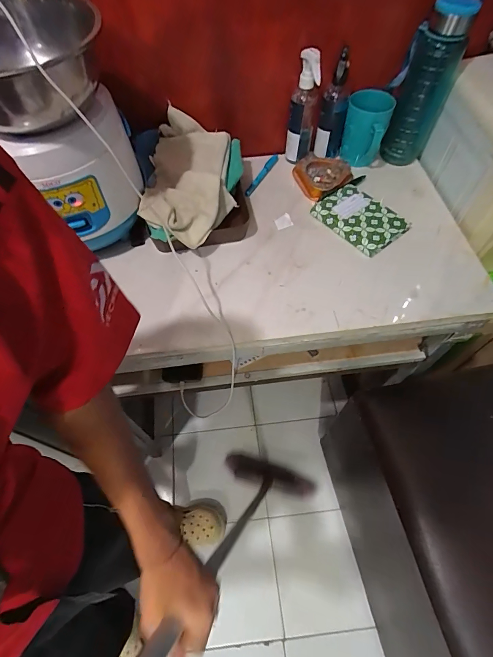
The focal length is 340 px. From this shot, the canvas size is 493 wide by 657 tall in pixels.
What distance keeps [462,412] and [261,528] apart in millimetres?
717

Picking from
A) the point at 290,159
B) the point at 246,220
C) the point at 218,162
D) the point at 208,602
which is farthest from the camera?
the point at 290,159

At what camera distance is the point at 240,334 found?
52.9 centimetres

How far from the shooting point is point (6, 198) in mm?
170

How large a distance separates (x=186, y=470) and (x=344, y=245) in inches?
34.00

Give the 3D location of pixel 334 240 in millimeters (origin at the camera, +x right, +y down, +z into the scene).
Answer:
(159, -159, 629)

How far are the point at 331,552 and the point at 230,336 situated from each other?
2.872ft

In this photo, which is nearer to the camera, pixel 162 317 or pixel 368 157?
pixel 162 317

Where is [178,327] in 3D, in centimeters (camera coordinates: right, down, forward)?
(-10.9, -0.1, 53.6)

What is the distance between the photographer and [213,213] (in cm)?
58.2

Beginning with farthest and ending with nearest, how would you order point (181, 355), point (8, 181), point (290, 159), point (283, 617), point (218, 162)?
point (283, 617) → point (290, 159) → point (218, 162) → point (181, 355) → point (8, 181)

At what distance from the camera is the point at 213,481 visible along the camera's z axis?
107.4 cm

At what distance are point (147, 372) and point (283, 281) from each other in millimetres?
302

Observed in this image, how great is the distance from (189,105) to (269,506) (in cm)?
112.3

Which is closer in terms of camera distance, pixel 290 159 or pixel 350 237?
pixel 350 237

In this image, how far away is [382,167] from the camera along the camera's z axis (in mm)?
735

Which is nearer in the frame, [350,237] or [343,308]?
[343,308]

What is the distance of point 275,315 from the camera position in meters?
0.548

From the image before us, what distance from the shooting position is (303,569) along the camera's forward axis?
39.14 inches

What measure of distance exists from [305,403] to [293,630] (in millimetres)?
649

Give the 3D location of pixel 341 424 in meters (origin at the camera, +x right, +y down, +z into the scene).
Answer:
(0.275, 0.281, 0.977)

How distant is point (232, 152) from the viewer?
652 millimetres

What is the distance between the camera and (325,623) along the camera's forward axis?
2.983ft
